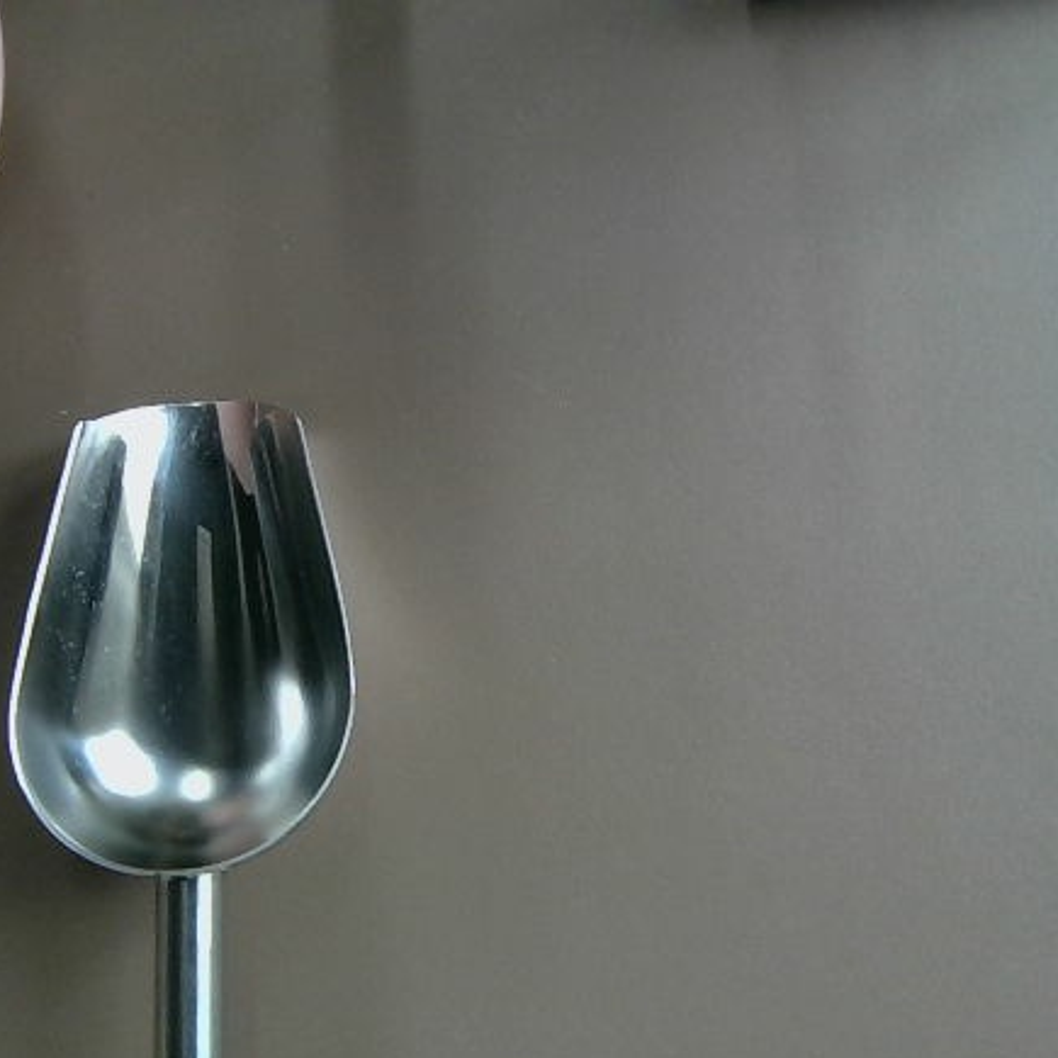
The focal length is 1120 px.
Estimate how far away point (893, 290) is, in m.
0.37
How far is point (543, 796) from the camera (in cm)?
35.7
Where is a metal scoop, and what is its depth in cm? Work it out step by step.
Location: (183, 687)
Endpoints: (11, 739), (310, 808)
Apparent size = √((310 − 11)² + (808 − 739)²) = 307 px
True size ≈ 8.6 cm
Distance from the camera = focal length × true size / apparent size = 1120 × 8.6 / 307 = 31.4 cm
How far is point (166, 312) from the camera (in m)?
0.37
